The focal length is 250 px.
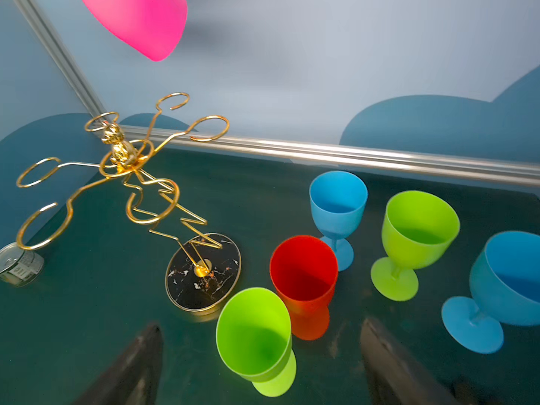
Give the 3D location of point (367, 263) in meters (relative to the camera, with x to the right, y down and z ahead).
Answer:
(0.180, 0.105, 0.486)

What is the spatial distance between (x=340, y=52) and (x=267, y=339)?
1.574 ft

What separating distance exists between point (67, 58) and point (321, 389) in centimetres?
97.2

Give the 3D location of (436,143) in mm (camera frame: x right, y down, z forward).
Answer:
(352, -118, 550)

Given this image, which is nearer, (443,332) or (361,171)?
(443,332)

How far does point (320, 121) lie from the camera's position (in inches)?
23.25

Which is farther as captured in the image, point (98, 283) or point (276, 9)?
point (98, 283)

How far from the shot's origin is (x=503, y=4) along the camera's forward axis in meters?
0.368

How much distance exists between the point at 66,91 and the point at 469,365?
109.1cm

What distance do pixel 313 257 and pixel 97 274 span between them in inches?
19.32

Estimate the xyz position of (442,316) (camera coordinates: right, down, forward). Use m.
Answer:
(0.267, 0.165, 0.418)

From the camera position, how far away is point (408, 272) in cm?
46.1

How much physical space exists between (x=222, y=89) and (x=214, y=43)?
10.0cm

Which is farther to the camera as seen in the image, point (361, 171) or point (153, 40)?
point (361, 171)

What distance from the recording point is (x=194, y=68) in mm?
586

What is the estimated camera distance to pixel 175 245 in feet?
1.861

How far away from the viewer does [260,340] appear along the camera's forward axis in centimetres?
36.1

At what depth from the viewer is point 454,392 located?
0.354 m

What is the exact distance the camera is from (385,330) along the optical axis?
0.087 m

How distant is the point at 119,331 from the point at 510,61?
79.9cm

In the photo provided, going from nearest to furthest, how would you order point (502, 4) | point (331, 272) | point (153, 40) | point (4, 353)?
point (153, 40) < point (331, 272) < point (502, 4) < point (4, 353)

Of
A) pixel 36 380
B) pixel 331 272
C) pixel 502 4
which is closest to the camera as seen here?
pixel 331 272

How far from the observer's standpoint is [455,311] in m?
0.417
